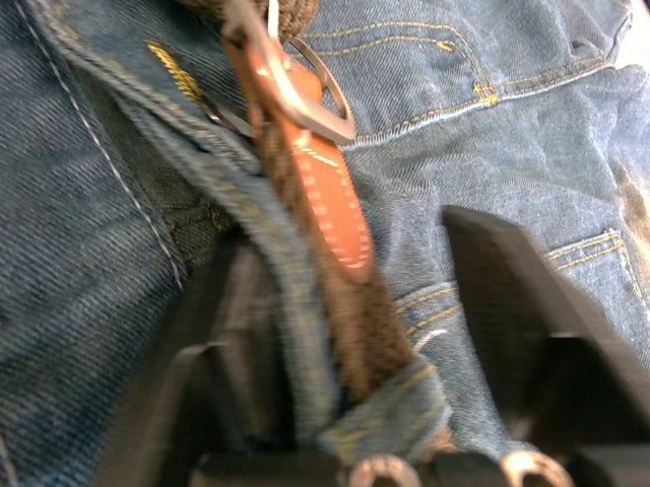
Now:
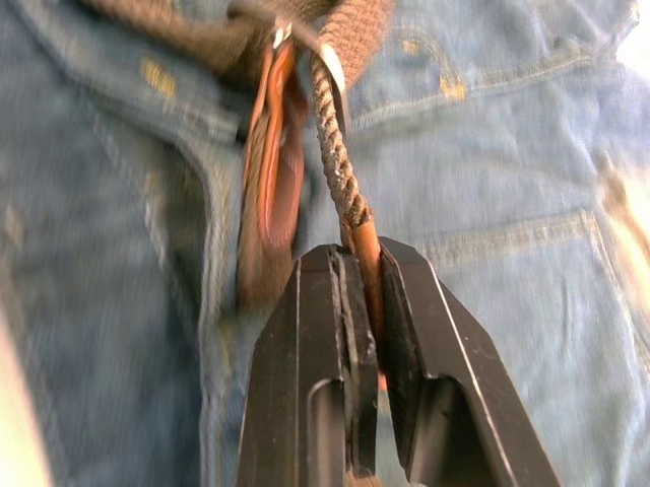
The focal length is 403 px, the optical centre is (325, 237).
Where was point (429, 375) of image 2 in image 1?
on the gripper
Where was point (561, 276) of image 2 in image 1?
[602, 302]
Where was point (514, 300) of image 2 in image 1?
hidden
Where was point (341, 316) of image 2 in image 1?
moved
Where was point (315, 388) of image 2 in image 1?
moved
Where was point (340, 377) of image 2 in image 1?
on the gripper
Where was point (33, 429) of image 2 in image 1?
out of view
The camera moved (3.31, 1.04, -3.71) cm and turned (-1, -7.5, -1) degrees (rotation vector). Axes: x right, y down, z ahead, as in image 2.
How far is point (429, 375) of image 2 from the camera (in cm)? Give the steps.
In image 1: it moves with the camera, so can't triangulate
Depth by eye: about 5.8 cm
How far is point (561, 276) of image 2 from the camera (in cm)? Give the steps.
In image 1: (602, 302)
Lens distortion: small
Without the rotation = (602, 302) rotated by (1, 7.5, 1) degrees = (686, 307)
Disparity in x = 686 - 561 = 125 px
Pixels from centre = 686 - 325 = 361 px
Depth = (focal length * move right - pixels from centre * move ahead) / disparity = (403 * 3.31 - 361 * (-3.71)) / 125 = (1333.93 - (-1339.31)) / 125 = 2673.24 / 125 = 21.4 cm
